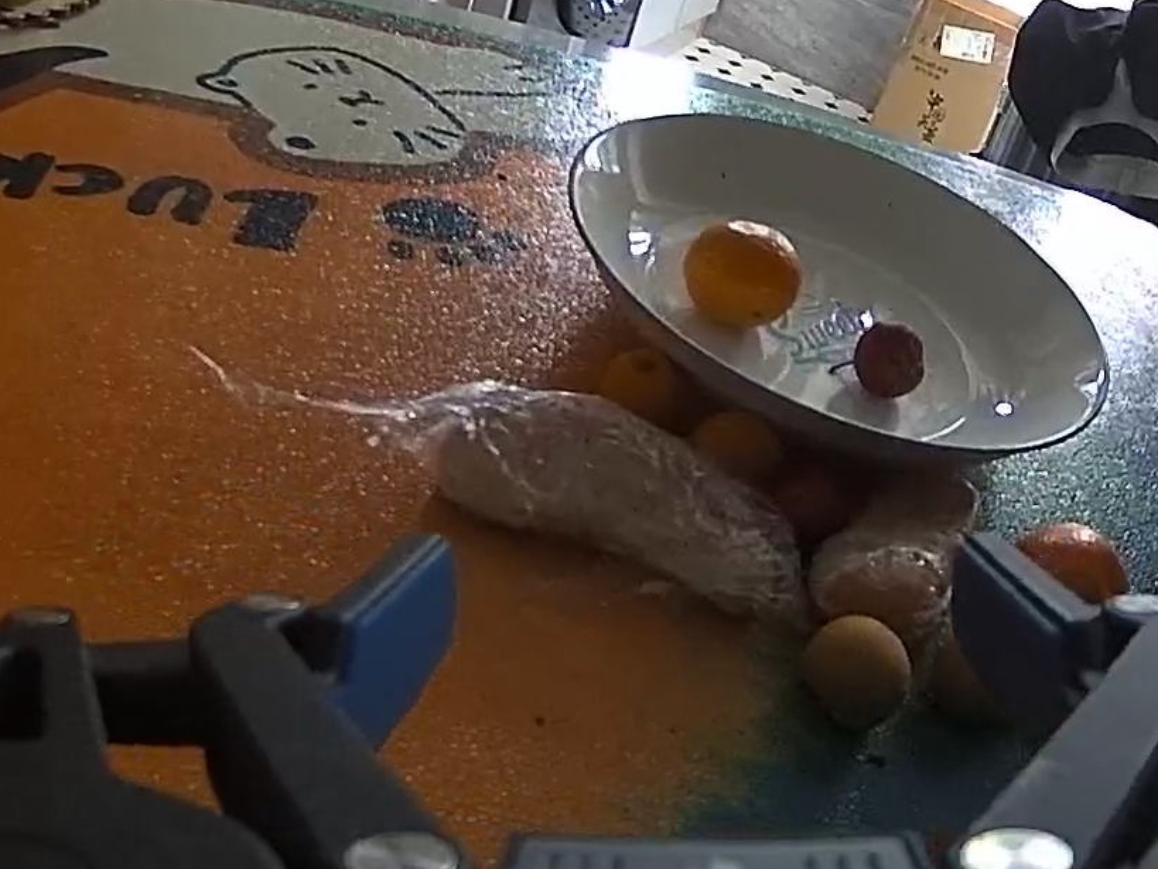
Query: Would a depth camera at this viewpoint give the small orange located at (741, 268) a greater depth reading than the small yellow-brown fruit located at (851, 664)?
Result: yes
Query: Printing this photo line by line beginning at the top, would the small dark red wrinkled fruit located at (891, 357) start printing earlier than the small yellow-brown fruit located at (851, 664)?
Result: yes
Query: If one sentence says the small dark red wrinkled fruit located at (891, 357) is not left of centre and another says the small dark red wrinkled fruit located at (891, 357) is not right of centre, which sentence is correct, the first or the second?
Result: the first
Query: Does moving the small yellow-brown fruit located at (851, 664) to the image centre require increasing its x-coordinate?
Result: no
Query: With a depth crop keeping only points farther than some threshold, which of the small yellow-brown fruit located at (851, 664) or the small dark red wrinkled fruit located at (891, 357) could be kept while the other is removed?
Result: the small dark red wrinkled fruit
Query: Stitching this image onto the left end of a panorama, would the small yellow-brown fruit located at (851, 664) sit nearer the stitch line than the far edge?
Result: yes
